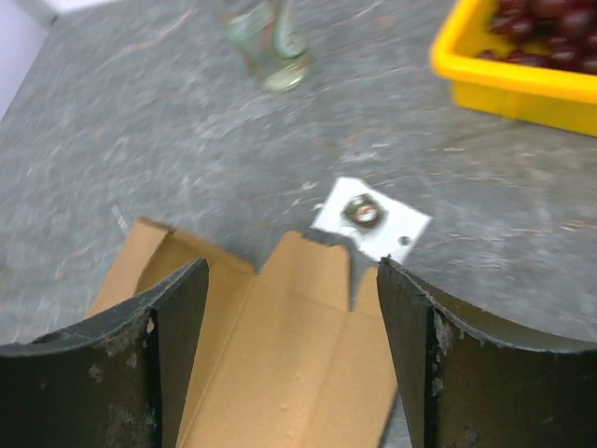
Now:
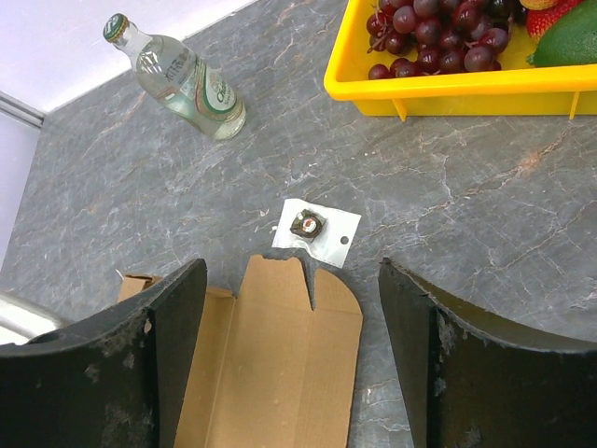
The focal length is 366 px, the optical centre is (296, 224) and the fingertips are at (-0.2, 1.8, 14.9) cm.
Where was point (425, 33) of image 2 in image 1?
[574, 22]
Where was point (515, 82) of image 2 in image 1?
out of view
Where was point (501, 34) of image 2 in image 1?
out of view
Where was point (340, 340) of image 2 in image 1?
[378, 354]
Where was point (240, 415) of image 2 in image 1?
[235, 410]
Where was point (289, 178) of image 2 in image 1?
[348, 154]
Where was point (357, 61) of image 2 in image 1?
[472, 38]
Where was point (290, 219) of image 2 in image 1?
[342, 201]
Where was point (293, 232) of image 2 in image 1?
[345, 217]
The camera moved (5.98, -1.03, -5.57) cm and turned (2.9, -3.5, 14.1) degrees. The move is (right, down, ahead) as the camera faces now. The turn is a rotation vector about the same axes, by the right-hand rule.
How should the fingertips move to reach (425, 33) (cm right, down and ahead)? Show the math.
Same point in image 1: (574, 22)
Lens distortion: small
With the camera's turn undone = (574, 22) rotated by (-2.9, 3.5, -14.1) degrees = (544, -27)
Shift in x = 544 - 425 = 119 px
Pixels from centre = 544 - 296 = 248 px
Depth = (focal length × move right - pixels from centre × move ahead) / shift = (366 × 5.98 - 248 × (-5.57)) / 119 = (2188.68 - (-1381.36)) / 119 = 3570.04 / 119 = 30.0 cm
Right of the camera ≈ 10.7 cm
Down from the camera ≈ -15.9 cm
From the fingertips = (right, down, depth) - fingertips = (10.7, -15.9, 30.0) - (-0.2, 1.8, 14.9) = (10.9, -17.7, 15.1) cm
Between the fingers? no
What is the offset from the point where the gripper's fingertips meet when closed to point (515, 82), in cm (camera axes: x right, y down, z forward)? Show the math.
Same point in image 1: out of view, so can't triangulate
Depth by eye ≈ 23.6 cm
Right of the camera ≈ 14.3 cm
Down from the camera ≈ -9.3 cm
From the fingertips = (right, down, depth) - fingertips = (14.3, -9.3, 23.6) - (-0.2, 1.8, 14.9) = (14.5, -11.1, 8.7) cm
Between the fingers? no
